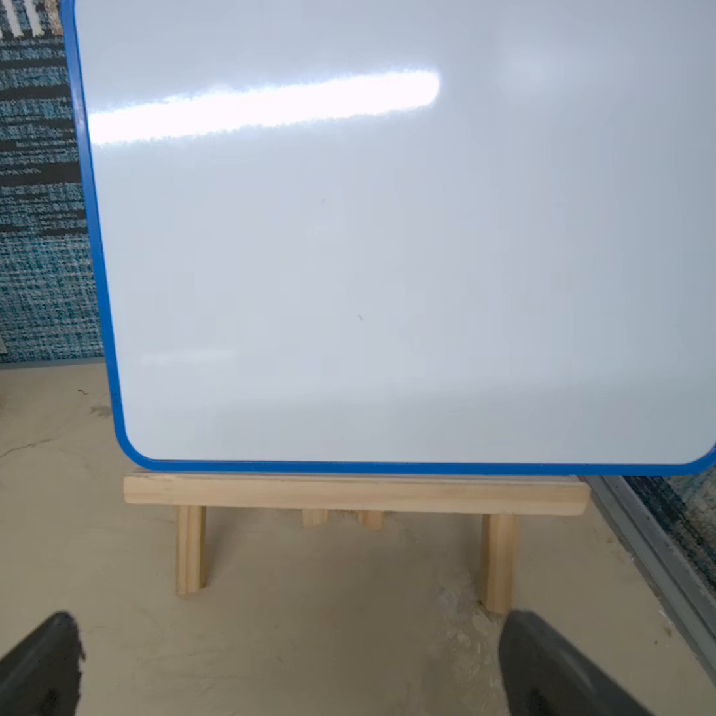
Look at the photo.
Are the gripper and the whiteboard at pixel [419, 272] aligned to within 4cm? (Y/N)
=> N
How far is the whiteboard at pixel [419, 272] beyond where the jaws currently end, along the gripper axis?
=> About 14cm
